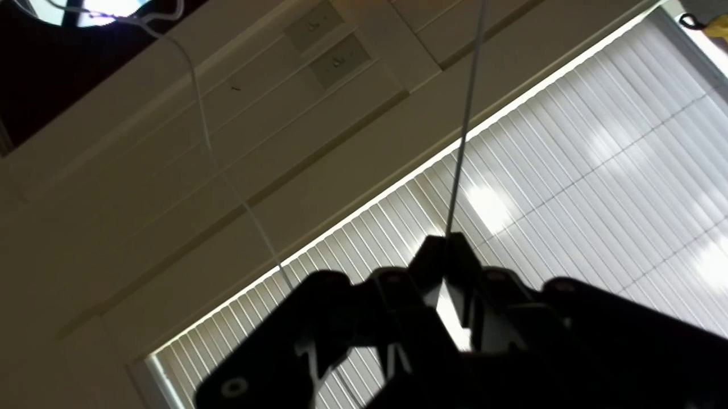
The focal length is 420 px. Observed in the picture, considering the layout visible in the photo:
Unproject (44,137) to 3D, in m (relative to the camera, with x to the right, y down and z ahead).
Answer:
(-0.733, -0.158, 0.949)

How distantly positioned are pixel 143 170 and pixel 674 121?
1.068 meters

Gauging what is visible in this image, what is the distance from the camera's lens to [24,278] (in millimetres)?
929

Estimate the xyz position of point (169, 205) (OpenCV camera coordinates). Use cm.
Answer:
(-42.1, -0.3, 89.3)

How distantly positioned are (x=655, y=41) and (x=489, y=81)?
31.9 centimetres

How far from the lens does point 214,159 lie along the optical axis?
889 millimetres

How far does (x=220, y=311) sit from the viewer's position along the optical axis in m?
0.856

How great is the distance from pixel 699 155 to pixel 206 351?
3.306 ft

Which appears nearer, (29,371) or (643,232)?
(643,232)

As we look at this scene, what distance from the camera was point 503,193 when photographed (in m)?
0.790

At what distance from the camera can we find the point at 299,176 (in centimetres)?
84.9

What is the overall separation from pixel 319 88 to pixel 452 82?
0.270 meters

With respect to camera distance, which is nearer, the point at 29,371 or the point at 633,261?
the point at 633,261

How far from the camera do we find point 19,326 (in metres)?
0.915

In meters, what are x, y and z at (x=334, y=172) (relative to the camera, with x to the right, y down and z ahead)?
(-0.065, -0.070, 0.836)

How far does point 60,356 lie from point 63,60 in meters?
0.680

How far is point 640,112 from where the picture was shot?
0.777m

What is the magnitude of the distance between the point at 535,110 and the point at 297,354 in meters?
0.818

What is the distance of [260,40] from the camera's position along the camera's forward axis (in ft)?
2.974

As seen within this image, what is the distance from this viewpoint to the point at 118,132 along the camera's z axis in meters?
0.927

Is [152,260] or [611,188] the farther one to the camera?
[152,260]
